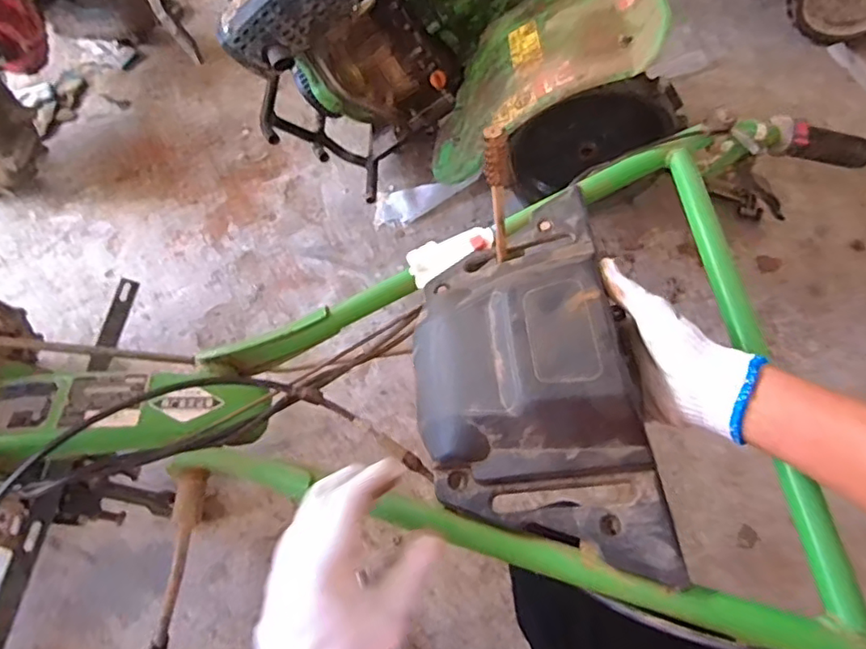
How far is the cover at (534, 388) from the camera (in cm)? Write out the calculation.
Opposite edges: (571, 187), (677, 589)
True size ≈ 36.4 cm
Size in the image = √((677 - 571)² + (589 - 187)²) = 416 px
Focal length ≈ 600 px
Depth = focal length · true size / size in the image = 600 · 36.4 / 416 = 52.5 cm
